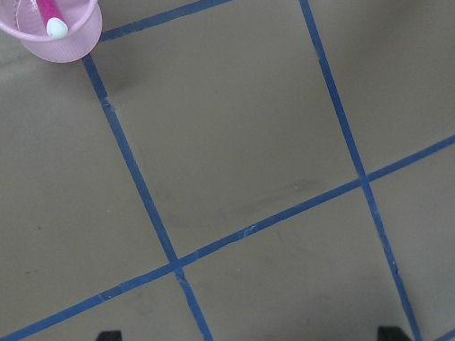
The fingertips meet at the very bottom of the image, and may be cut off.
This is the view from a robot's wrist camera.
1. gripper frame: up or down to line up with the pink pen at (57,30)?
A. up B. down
A
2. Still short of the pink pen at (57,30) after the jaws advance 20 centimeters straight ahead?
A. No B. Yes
A
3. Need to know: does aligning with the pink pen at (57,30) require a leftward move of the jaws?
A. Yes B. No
A
